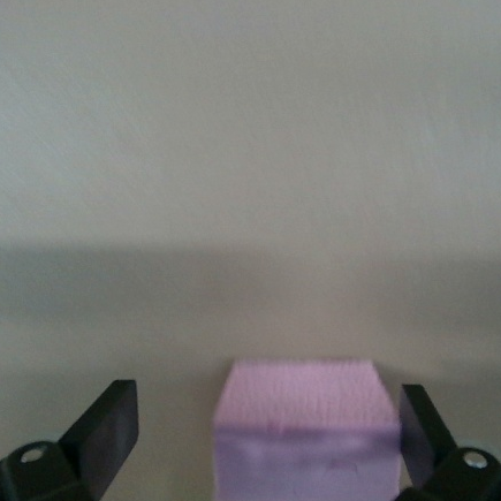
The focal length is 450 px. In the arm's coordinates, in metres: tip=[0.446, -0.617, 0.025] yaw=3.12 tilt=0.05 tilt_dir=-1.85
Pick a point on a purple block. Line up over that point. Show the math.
Purple block: at (308, 429)
Spot straight below the gripper: (269, 406)
Error right in the image ≈ 0.013 m
Error up in the image ≈ -0.001 m
Image right, in the arm's axes = (cos(yaw), sin(yaw)) = (cos(3.12), sin(3.12)) = (-1.000, 0.022)
Image up, in the arm's axes = (-sin(yaw), cos(yaw)) = (-0.022, -1.000)
Move = error right · image right + error up · image up = 0.013 · (-1.000, 0.022) + (-0.001) · (-0.022, -1.000) = (-0.013, 0.001) m
Target = tip + move = (0.446, -0.617) + (-0.013, 0.001) = (0.433, -0.616) m
Distance to move = √((-0.013)² + 0.001²) = 0.013 m
Lined up already (within 0.02 m)? 0.013 < 0.02, so yes
